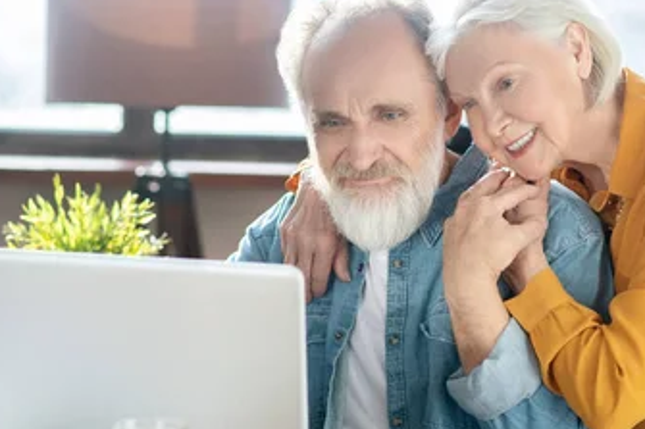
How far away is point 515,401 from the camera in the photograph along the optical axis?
1713 millimetres

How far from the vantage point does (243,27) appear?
324cm

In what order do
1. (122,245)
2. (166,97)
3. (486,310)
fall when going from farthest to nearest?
(166,97) > (122,245) > (486,310)

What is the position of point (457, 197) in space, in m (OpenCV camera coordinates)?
(0.18, -0.02, 2.02)

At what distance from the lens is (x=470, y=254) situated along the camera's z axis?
1758 mm

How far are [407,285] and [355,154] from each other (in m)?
0.18

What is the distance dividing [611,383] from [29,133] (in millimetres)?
2515

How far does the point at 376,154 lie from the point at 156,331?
0.57 meters

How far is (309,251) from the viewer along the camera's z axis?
2013 mm

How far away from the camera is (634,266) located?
6.00 ft

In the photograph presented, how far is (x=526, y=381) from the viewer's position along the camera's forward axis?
1.73 m

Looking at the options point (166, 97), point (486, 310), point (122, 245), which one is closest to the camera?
point (486, 310)

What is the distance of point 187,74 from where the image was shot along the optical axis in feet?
10.6

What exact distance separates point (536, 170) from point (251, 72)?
1.46 m

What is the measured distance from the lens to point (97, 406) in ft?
4.96

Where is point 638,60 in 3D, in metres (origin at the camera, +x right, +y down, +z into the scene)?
(0.81, -0.39, 3.88)

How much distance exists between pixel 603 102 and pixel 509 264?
315 mm

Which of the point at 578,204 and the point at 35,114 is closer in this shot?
the point at 578,204

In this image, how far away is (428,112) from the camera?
196 cm

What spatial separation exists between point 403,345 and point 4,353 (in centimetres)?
56

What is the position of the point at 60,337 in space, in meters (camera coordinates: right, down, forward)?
(-0.26, 0.12, 1.50)

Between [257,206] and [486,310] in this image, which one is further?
[257,206]

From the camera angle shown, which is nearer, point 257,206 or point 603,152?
point 603,152
